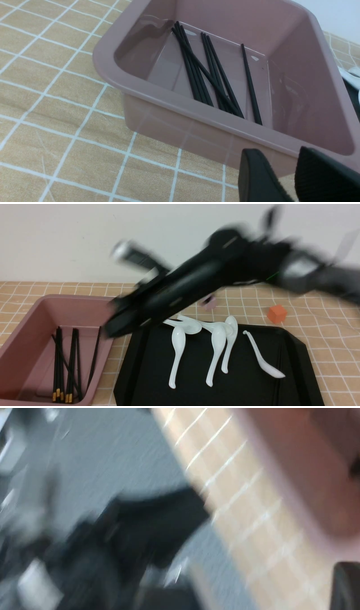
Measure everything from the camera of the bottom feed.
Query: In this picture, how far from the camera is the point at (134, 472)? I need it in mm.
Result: 1863
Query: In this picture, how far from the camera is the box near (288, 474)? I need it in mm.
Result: 326
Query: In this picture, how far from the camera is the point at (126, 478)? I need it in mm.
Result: 1904
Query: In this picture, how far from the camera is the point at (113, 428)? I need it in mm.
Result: 2099
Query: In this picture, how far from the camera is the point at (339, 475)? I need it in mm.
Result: 364
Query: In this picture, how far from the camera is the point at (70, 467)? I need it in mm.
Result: 2400
